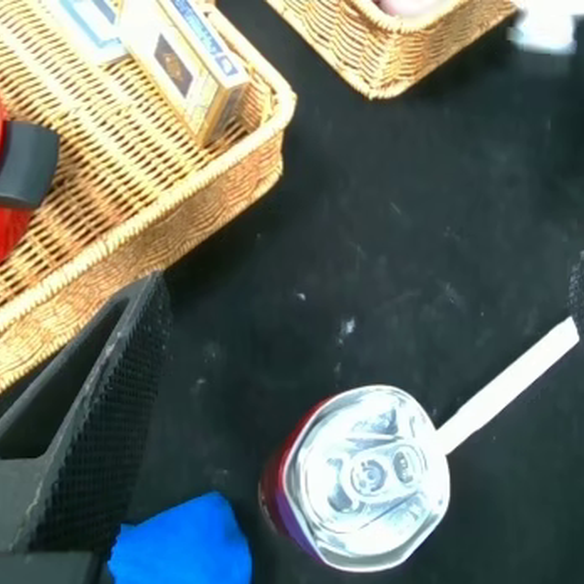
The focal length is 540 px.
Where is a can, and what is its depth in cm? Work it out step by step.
Position in the image: (356, 480)
Edges: (306, 552), (421, 407)
Size in the image = √((421 − 306)² + (552 − 407)²) = 185 px
Real size ≈ 5.7 cm
Distance = focal length × real size ÷ size in the image = 540 × 5.7 ÷ 185 = 16.6 cm
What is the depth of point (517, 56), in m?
0.447
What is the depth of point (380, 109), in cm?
40.4
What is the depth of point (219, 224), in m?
0.341
